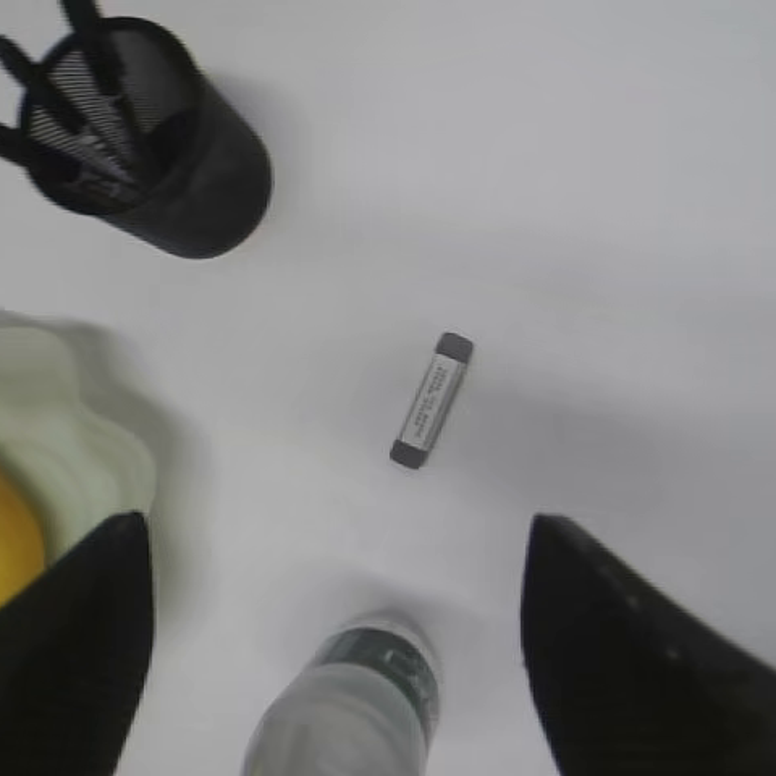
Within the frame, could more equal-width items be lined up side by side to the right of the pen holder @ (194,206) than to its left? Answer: yes
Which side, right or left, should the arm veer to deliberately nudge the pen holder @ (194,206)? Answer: left
